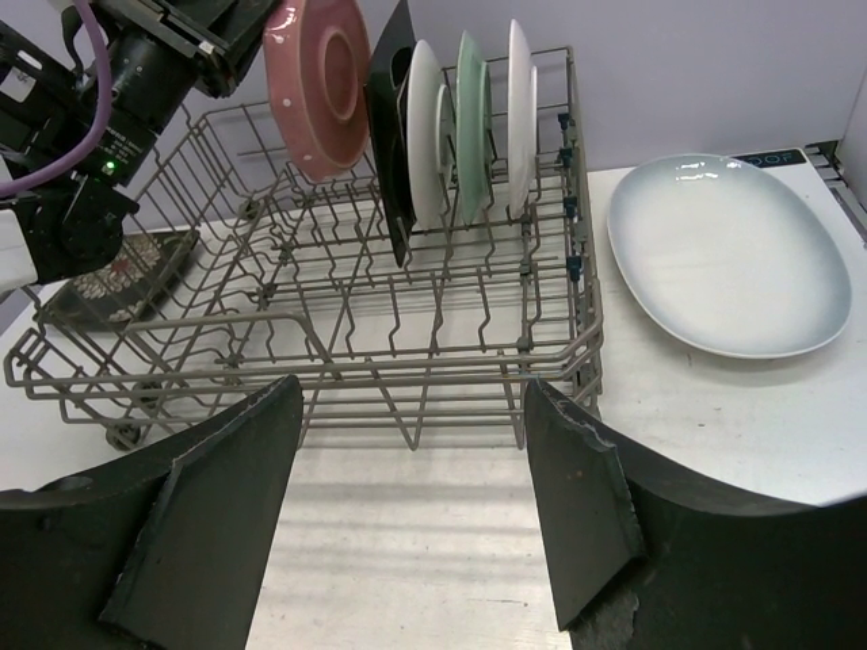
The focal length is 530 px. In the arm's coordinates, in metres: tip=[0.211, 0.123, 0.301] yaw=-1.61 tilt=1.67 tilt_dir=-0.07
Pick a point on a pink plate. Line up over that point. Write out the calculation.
Pink plate: pixel (314, 41)
Where the gripper would land: below the image
Error right in the image: about -0.095 m
Error up in the image: about 0.380 m
Image right, in the arm's axes = (cos(yaw), sin(yaw)) = (cos(-1.61), sin(-1.61)) = (-0.039, -0.999)
Image up, in the arm's axes = (-sin(yaw), cos(yaw)) = (0.999, -0.039)
Move = error right * image right + error up * image up = -0.095 * (-0.039, -0.999) + 0.380 * (0.999, -0.039) = (0.383, 0.080) m
Goal = tip + move = (0.211, 0.123) + (0.383, 0.080) = (0.594, 0.203) m
Length of the move = sqrt(0.383^2 + 0.080^2) = 0.391 m
Already lined up (within 0.02 m)? 0.391 >= 0.02, so no
